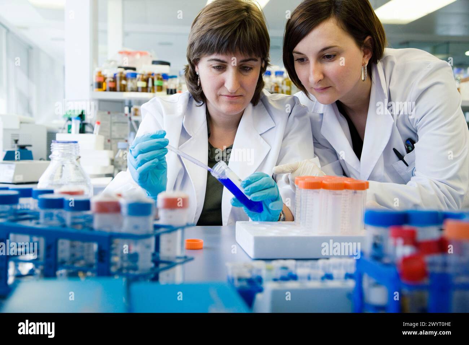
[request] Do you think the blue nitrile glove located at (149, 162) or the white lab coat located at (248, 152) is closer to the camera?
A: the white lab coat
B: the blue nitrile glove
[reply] B
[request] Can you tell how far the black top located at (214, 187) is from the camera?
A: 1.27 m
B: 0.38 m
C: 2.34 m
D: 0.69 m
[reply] A
